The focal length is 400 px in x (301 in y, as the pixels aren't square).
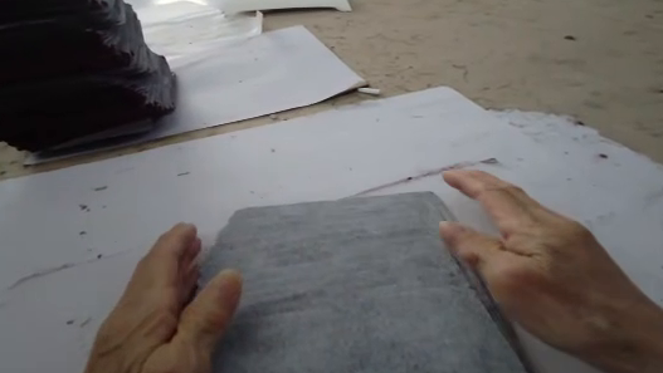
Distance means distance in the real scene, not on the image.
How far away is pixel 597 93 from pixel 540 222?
29.6 centimetres

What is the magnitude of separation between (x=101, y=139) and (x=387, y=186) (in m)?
0.306

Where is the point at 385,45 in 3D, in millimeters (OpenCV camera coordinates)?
(79, -267, 544)

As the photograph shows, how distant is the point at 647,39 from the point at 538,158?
33.9cm

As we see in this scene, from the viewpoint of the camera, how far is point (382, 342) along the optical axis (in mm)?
237

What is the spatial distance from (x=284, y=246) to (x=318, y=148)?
0.445 feet

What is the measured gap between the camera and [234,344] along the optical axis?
24.4 cm

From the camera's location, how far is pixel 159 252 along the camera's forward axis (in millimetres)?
240

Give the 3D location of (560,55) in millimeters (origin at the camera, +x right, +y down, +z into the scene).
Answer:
(278, -212, 480)

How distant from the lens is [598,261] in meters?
0.210

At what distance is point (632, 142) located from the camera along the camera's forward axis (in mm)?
356

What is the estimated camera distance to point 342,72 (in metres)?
0.484

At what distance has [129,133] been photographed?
0.416 meters

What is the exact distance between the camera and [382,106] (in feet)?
1.401

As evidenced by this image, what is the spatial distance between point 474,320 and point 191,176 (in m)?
0.254

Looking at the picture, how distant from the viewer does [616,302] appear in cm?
19.6

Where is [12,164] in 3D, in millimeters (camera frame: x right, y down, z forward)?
(-334, -29, 400)
